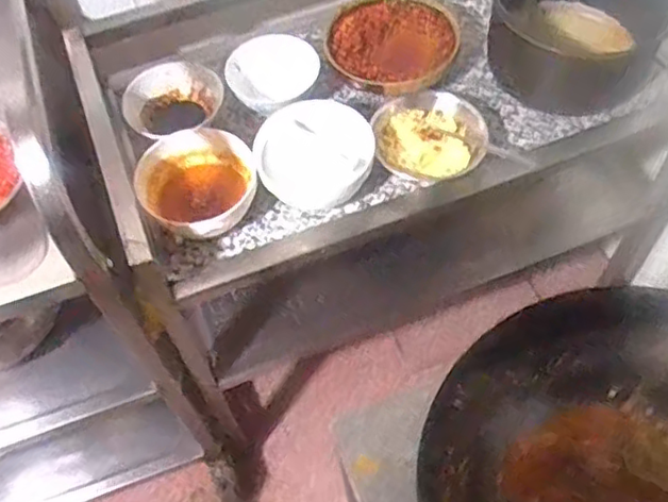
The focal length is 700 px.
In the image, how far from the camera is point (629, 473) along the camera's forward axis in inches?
26.01

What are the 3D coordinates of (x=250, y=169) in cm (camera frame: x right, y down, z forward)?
(-10.3, -10.0, 86.6)

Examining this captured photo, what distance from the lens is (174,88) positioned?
987 mm

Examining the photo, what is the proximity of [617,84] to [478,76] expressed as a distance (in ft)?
0.614

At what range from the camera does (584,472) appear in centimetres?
66.3

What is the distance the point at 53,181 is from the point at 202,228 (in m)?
0.205

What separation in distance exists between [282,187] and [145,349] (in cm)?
37.6

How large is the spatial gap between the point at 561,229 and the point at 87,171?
0.746 metres

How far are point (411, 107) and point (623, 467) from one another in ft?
1.657

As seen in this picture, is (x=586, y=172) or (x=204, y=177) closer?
(x=204, y=177)

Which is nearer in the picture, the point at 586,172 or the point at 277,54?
the point at 277,54

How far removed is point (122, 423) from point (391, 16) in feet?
2.591

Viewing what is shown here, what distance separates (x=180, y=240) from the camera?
0.854m

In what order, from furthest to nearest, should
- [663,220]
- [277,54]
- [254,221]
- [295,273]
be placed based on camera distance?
[663,220]
[295,273]
[277,54]
[254,221]

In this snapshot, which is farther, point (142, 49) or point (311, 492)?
point (311, 492)

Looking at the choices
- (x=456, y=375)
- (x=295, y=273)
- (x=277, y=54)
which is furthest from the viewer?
(x=295, y=273)

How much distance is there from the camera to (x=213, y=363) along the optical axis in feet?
3.585

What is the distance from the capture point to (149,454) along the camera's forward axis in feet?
3.969

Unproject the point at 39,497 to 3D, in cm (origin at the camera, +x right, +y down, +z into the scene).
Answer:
(-50.4, 42.2, 120.7)

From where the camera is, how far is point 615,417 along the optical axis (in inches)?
27.27

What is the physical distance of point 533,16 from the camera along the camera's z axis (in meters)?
1.031

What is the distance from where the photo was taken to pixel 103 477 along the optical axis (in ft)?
3.972

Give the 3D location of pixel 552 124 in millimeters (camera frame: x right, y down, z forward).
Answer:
(293, -169, 945)
